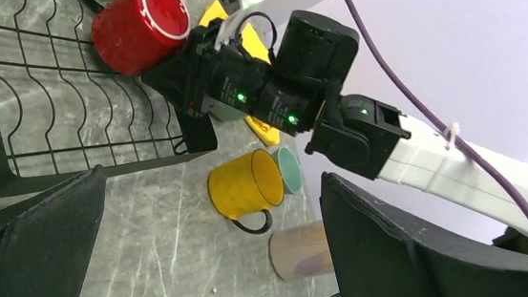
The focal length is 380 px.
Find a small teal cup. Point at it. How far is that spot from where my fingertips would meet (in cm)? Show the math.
Where the fingertips would meet: pixel (211, 178), depth ~ 14.9 cm
Small teal cup: pixel (288, 164), depth ~ 72.1 cm
Forward = object depth - fingertip depth = 72.1 - 14.9 = 57.2 cm
Right of the fingertips ~ 12.5 cm
Down from the fingertips ~ 4.1 cm
Distance = sqrt(forward**2 + right**2 + down**2) = sqrt(57.2**2 + 12.5**2 + 4.1**2) = 58.7 cm
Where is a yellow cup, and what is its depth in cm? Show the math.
Position in the image: (245, 184)
Edge pixels: (217, 210), (282, 181)
Span in pixels = sqrt((282 - 217)**2 + (210 - 181)**2) = 71 px
Actual span ~ 10.7 cm
Depth = focal length * actual span / span in pixels = 380 * 10.7 / 71 = 57.3 cm
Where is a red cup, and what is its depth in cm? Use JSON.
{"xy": [144, 26], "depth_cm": 39.2}
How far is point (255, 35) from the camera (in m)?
0.888
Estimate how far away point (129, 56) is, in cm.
42.6
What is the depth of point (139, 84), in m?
0.517
